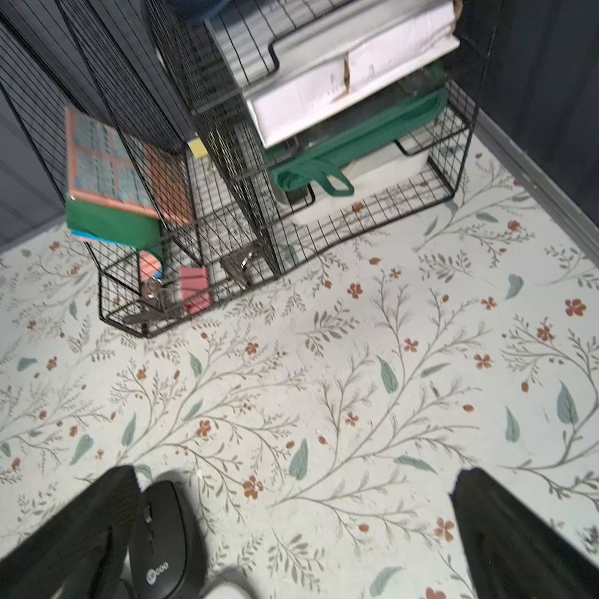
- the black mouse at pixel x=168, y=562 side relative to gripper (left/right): left
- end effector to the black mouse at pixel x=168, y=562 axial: 0.098 m
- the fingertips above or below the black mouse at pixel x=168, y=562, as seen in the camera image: above
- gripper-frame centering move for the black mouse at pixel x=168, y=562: left: 0.114 m / down: 0.233 m
